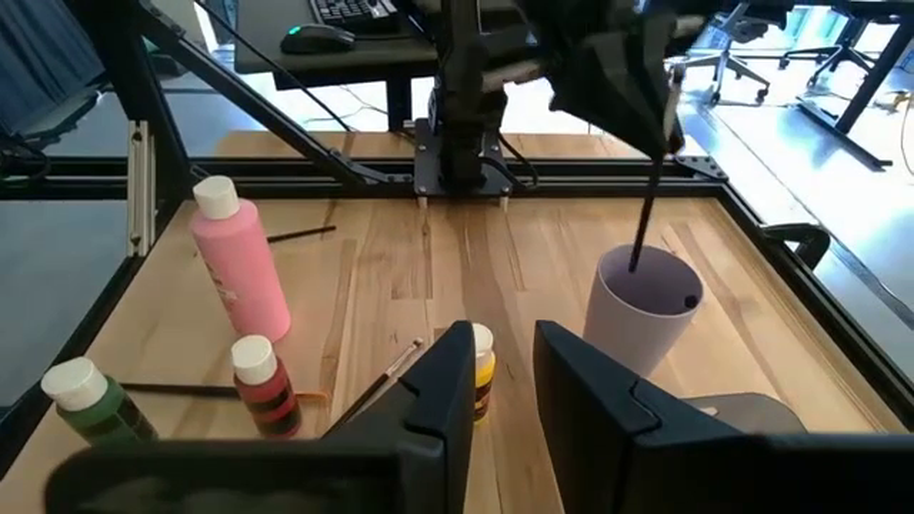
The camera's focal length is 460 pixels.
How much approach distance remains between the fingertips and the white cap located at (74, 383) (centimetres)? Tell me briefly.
14.0 cm more.

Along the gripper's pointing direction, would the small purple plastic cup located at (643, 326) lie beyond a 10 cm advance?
Yes

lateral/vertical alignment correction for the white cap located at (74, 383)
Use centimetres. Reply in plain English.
25.2 cm to the left and 11.6 cm down in the end effector's frame.

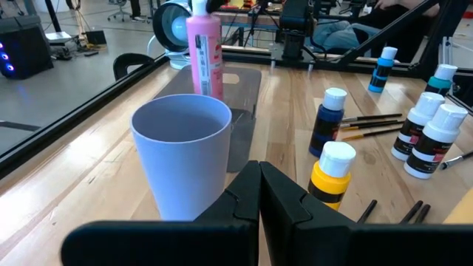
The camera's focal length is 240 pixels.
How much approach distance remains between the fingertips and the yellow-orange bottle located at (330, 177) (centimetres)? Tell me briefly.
8.7 cm more.

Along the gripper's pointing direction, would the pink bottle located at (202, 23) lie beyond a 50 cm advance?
No

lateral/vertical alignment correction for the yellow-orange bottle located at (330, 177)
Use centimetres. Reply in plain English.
7.1 cm to the right and 5.1 cm down in the end effector's frame.

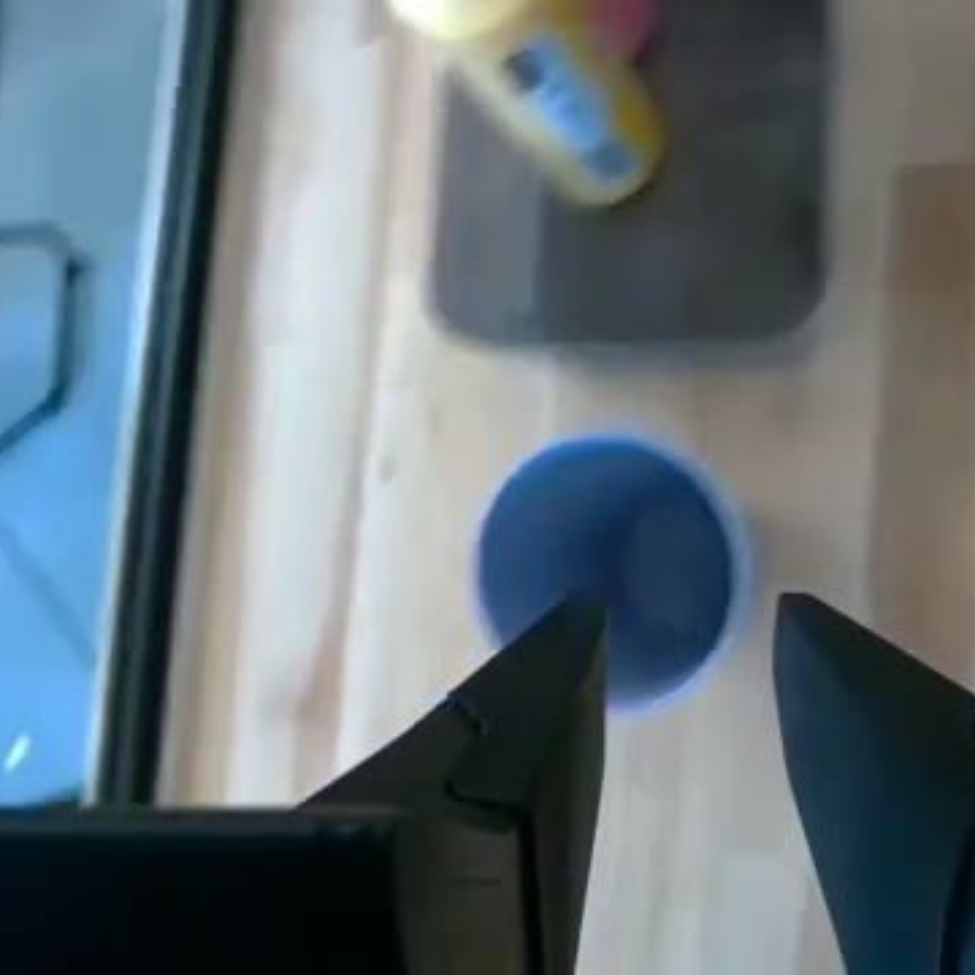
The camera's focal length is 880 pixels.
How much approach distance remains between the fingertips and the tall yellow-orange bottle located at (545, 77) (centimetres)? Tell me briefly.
20.4 cm more.

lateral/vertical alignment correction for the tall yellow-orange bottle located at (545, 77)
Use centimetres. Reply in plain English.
3.2 cm to the left and 8.5 cm up in the end effector's frame.

